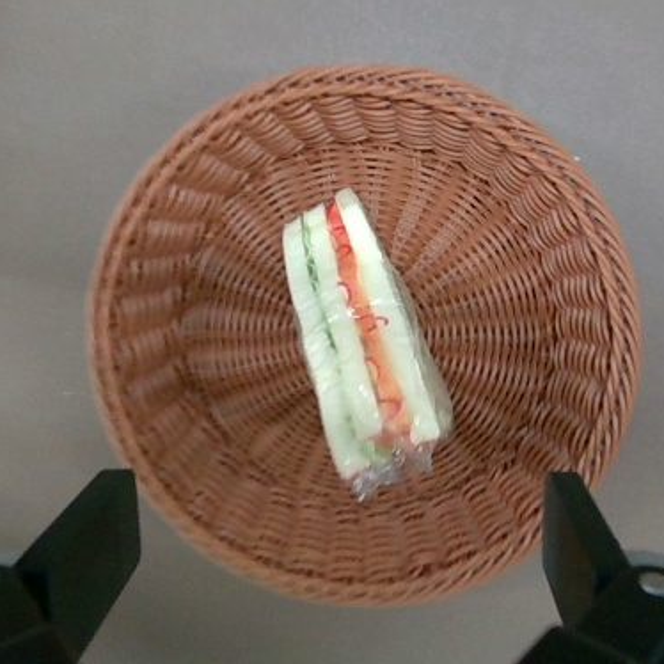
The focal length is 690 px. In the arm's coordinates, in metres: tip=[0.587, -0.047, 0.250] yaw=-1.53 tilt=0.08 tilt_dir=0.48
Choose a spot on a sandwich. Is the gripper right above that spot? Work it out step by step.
Sandwich: at (363, 341)
Spot straight below the gripper: (380, 347)
Gap right in the image ≈ -0.009 m
Gap up in the image ≈ 0.001 m
Image right, in the arm's axes = (cos(yaw), sin(yaw)) = (cos(-1.53), sin(-1.53)) = (0.041, -0.999)
Image up, in the arm's axes = (-sin(yaw), cos(yaw)) = (0.999, 0.041)
Move = gap right × image right + gap up × image up = -0.009 × (0.041, -0.999) + 0.001 × (0.999, 0.041) = (0.001, 0.009) m
New position = tip + move = (0.587, -0.047) + (0.001, 0.009) = (0.588, -0.038) m
Distance to move = √(0.001² + 0.009²) = 0.009 m
Lined up (within 0.02 m)? 0.009 < 0.02, so yes
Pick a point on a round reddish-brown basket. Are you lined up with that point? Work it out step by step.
Round reddish-brown basket: at (178, 288)
Spot straight below the gripper: (380, 347)
Gap right in the image ≈ -0.122 m
Gap up in the image ≈ 0.016 m
Image right, in the arm's axes = (cos(yaw), sin(yaw)) = (cos(-1.53), sin(-1.53)) = (0.041, -0.999)
Image up, in the arm's axes = (-sin(yaw), cos(yaw)) = (0.999, 0.041)
Move = gap right × image right + gap up × image up = -0.122 × (0.041, -0.999) + 0.016 × (0.999, 0.041) = (0.011, 0.123) m
New position = tip + move = (0.587, -0.047) + (0.011, 0.123) = (0.598, 0.076) m
Distance to move = √(0.011² + 0.123²) = 0.123 m
Lined up (within 0.02 m)? 0.123 ≥ 0.02, so no
